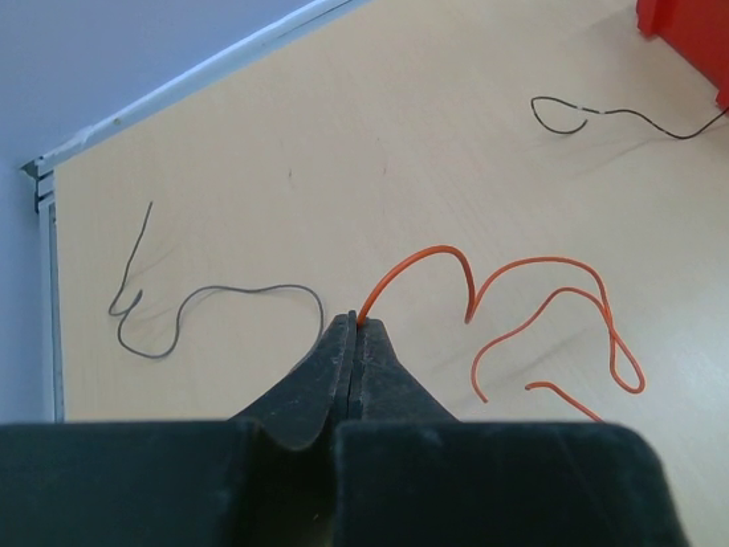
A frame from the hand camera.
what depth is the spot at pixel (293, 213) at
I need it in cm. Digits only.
40
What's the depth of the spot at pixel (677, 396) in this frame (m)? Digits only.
0.27
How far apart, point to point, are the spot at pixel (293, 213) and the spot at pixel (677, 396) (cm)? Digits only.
28
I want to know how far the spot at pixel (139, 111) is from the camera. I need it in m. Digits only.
0.53
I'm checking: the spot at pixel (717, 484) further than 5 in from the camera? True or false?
true
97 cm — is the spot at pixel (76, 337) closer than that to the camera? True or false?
true
